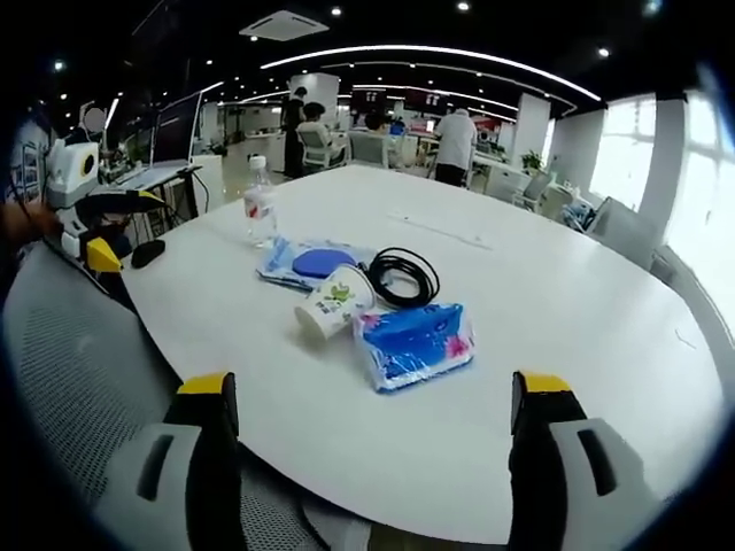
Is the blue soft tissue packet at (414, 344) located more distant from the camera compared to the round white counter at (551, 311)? Nope.
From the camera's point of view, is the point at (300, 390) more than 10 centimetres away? Yep.
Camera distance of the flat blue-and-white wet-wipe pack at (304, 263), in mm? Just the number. 397
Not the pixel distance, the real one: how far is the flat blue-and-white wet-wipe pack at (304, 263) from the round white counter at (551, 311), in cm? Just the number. 46.3
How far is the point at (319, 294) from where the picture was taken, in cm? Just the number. 26.9
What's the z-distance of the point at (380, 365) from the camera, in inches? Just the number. 9.5
